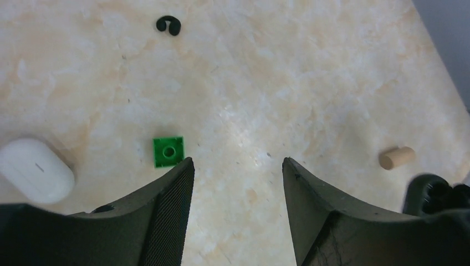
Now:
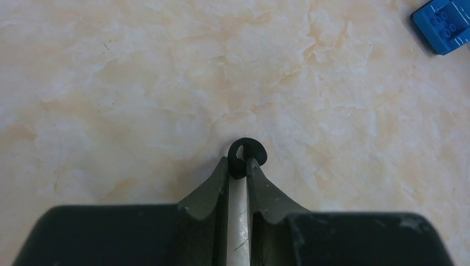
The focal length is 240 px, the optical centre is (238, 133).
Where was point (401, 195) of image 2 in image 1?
[308, 43]
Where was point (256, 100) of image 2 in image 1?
out of view
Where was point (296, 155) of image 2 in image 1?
[240, 22]
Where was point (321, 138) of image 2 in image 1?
[255, 11]
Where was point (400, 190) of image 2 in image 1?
[308, 40]
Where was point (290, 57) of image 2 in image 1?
out of view
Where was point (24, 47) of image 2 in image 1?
out of view
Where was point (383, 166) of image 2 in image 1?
[296, 26]
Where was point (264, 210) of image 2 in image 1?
on the gripper
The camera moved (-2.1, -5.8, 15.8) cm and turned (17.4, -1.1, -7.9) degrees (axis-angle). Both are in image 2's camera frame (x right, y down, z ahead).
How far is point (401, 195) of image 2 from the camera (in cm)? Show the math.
Same point in image 1: (308, 43)
Lens distortion: small
Without the rotation = (308, 43) rotated by (-17.4, 1.1, 7.9) degrees = (315, 129)
Shift in x = 315 − 401 = -86 px
Pixels from centre = 315 − 238 = 77 px
Depth = (focal length × move right − pixels from centre × move ahead) ÷ shift = (240 × (-2.1) − 77 × 15.8) ÷ (-86) = (-504 − 1216.6) ÷ (-86) = -1720.6 ÷ (-86) = 20.0 cm
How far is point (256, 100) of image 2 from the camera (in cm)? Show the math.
Same point in image 1: out of view, so can't triangulate
Depth ≈ 17.4 cm
